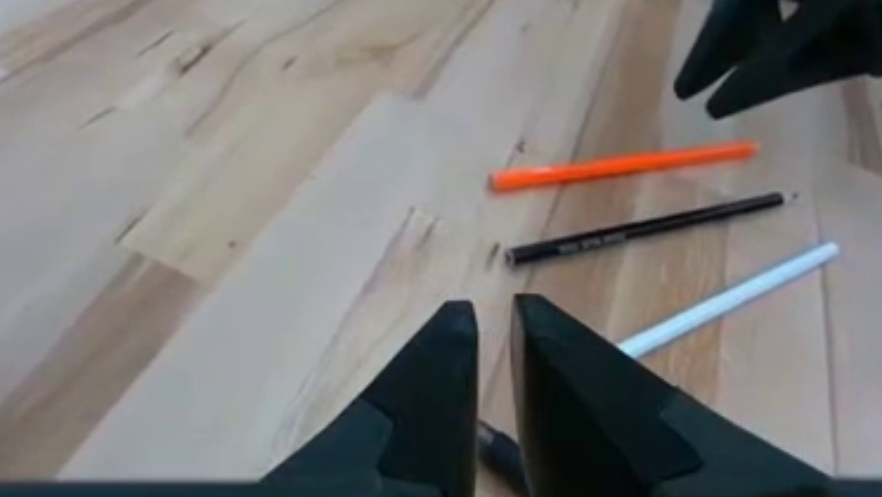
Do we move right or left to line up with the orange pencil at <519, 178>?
Right.

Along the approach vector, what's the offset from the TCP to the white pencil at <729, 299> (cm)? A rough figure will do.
Around 18 centimetres.

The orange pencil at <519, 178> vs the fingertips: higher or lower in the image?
Higher.

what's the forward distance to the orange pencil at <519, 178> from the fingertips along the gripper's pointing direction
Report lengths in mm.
Around 224 millimetres.

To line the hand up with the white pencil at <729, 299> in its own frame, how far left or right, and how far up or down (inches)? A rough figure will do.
Right by 5 inches, then down by 4 inches.

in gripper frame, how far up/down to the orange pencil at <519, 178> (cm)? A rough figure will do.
Down by 5 centimetres.

